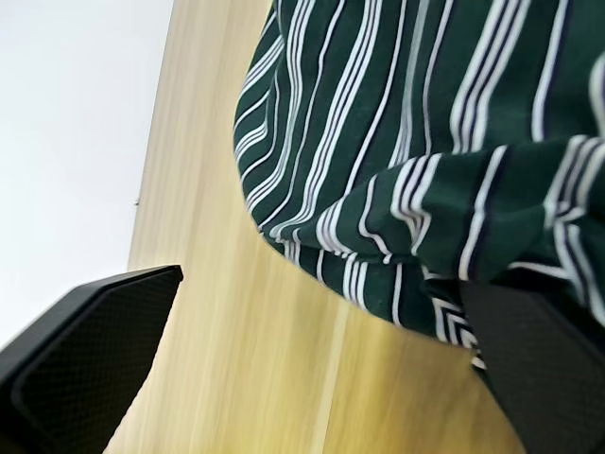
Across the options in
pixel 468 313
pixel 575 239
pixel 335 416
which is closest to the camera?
pixel 575 239

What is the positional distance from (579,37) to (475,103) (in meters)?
0.031

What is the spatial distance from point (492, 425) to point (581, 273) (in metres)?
0.060

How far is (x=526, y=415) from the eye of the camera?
6.5cm

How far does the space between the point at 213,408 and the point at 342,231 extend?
0.201 meters

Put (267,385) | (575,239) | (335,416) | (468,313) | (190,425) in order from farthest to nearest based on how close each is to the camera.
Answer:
(190,425) → (267,385) → (335,416) → (468,313) → (575,239)

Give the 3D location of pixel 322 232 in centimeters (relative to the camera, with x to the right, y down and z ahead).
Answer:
(0.8, -0.7, 14.5)

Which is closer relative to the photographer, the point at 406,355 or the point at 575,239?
the point at 575,239

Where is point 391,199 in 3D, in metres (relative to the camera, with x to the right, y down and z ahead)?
(0.032, -0.017, 0.108)

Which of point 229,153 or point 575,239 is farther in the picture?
point 229,153

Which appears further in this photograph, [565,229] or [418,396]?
[418,396]

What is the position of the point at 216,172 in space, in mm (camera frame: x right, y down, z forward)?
(-96, -77, 304)

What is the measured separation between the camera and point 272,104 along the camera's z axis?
217mm

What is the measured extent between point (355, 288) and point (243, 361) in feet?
0.410

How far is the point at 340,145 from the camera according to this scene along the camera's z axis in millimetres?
155

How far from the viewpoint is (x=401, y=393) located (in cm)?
11.7

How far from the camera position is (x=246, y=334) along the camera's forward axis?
0.708 ft

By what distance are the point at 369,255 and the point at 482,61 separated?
3.25 inches

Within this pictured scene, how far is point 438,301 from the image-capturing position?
0.106 meters

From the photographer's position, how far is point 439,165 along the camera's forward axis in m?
0.098

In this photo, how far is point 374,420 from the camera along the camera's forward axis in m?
0.125

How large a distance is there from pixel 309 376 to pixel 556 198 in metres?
0.135

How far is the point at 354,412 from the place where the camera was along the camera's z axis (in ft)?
0.436
